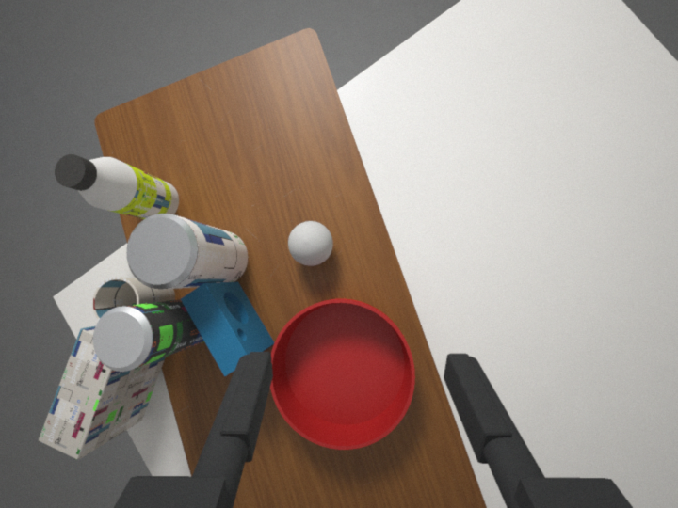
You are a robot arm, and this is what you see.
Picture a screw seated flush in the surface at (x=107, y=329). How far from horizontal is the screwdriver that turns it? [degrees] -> 90
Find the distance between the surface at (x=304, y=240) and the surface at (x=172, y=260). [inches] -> 5
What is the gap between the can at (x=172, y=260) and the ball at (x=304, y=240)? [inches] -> 2
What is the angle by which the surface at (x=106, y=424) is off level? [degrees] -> 90
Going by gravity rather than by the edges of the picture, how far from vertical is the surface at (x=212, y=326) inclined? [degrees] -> 90
